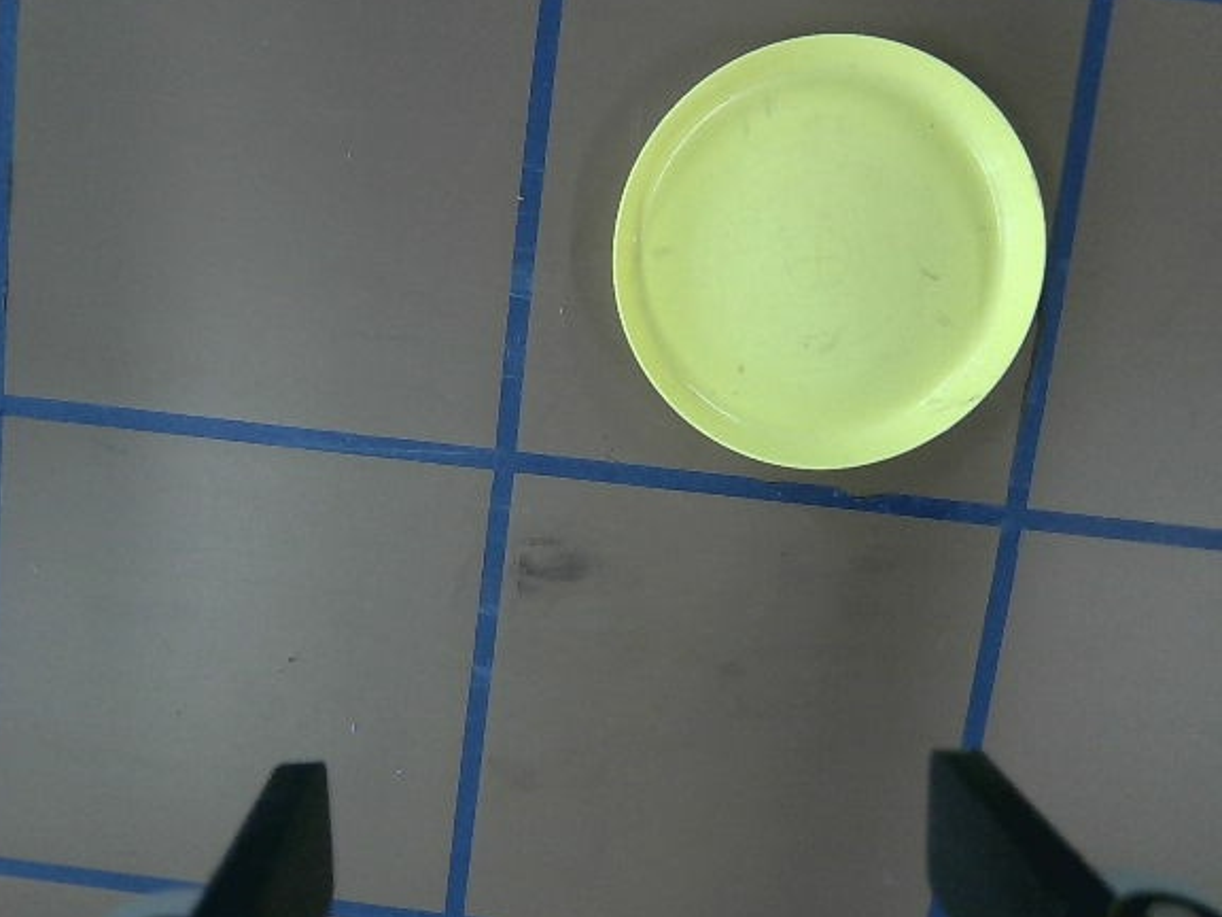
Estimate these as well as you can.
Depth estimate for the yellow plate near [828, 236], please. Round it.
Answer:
Maybe 0.44 m.
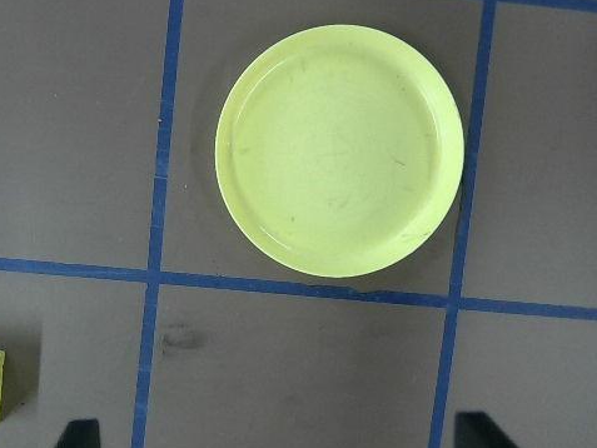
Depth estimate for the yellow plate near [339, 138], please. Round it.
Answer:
Maybe 0.44 m.
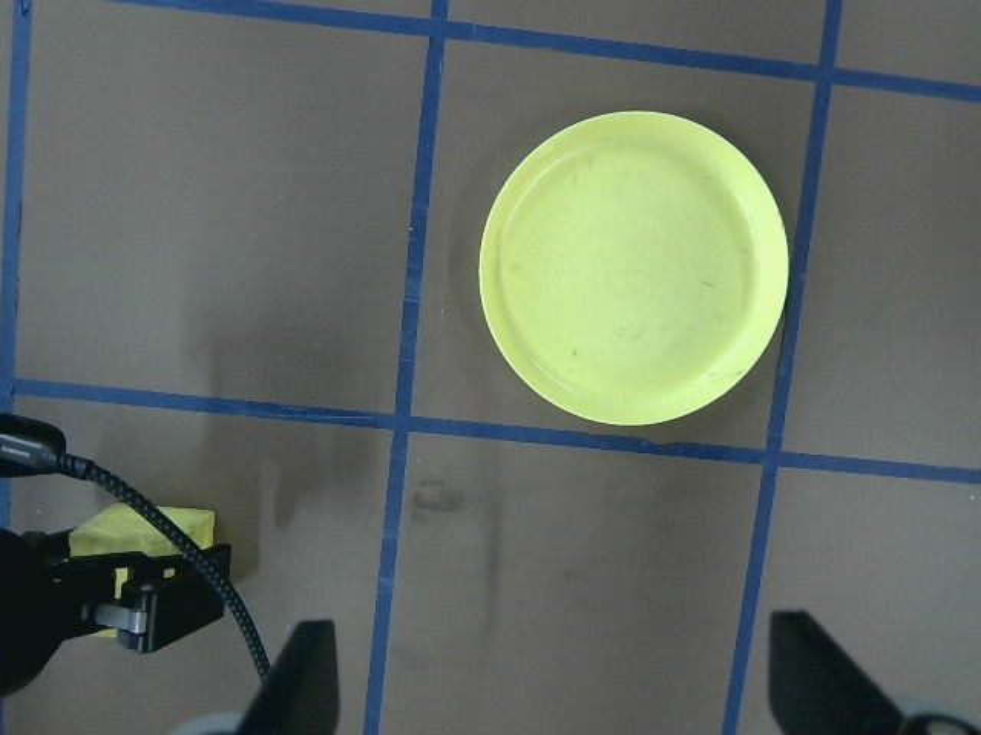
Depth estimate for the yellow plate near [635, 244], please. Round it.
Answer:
Maybe 0.43 m.
